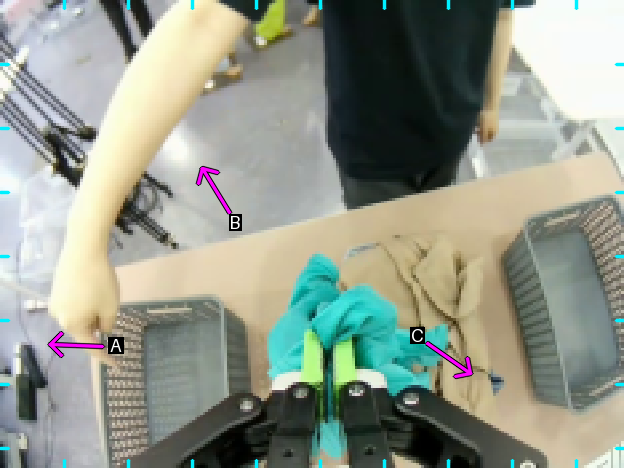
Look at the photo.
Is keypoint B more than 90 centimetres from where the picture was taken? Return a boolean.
True

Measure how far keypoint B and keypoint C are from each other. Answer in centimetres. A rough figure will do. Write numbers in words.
One hundred sixty-nine centimetres

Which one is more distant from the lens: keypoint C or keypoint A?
Keypoint A

